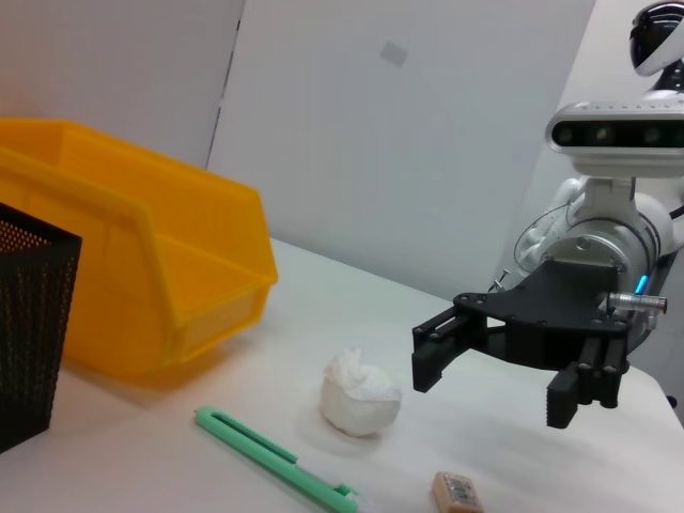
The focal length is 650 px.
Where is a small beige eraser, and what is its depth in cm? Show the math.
Location: (463, 494)
Opposite edges: (432, 492), (475, 492)
Apparent size = 475 − 432 = 43 px
True size ≈ 2.5 cm
Depth = focal length × true size ÷ apparent size = 650 × 2.5 ÷ 43 = 37.8 cm
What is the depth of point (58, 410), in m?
0.369
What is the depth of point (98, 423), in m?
0.368
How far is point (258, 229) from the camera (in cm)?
49.4
